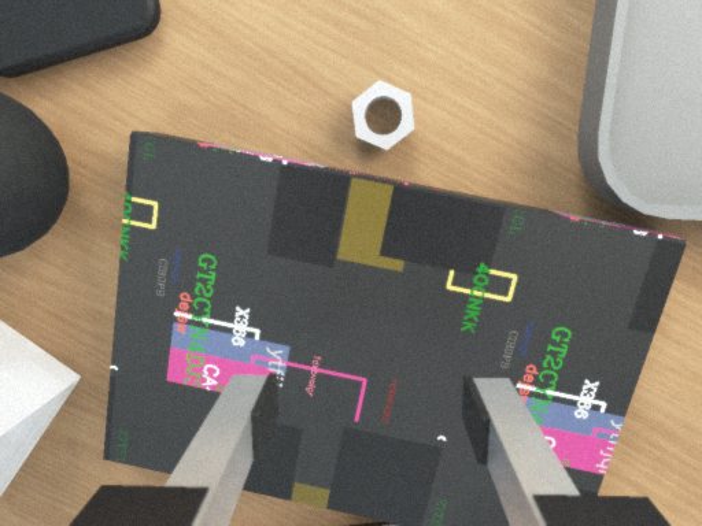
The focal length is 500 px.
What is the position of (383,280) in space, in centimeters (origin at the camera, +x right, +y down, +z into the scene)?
(1.1, 0.6, 16.7)

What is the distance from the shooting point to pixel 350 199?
16.2 centimetres

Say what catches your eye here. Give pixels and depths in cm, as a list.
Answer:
- book (369,325): 17.1 cm
- nut (383,93): 16.3 cm

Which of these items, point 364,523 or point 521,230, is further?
point 364,523

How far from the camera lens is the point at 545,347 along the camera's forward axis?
0.167 m

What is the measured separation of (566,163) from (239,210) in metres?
0.113

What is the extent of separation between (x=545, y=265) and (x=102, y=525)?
0.137 meters

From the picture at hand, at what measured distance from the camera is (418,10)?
16.6 cm

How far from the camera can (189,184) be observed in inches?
6.48

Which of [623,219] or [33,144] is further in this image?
[623,219]

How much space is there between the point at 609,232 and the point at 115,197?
174mm

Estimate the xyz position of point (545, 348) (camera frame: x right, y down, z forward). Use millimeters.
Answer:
(65, 29, 168)

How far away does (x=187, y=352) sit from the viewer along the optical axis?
0.178 metres

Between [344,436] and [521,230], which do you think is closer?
[521,230]

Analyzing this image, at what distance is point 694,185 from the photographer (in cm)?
16.8

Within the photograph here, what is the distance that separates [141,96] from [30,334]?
0.108 meters

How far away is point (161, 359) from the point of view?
180 mm

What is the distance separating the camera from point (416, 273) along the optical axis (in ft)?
0.542
